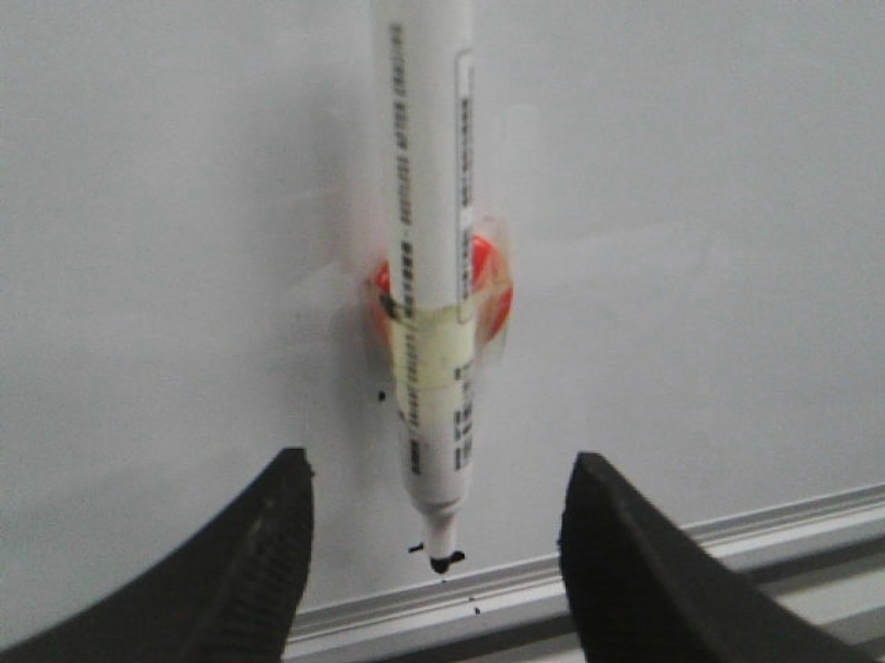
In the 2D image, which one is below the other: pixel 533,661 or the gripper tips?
pixel 533,661
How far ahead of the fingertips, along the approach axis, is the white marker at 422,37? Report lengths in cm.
1.0 cm
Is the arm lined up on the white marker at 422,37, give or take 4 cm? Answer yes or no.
no
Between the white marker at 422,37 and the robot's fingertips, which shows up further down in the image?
the robot's fingertips
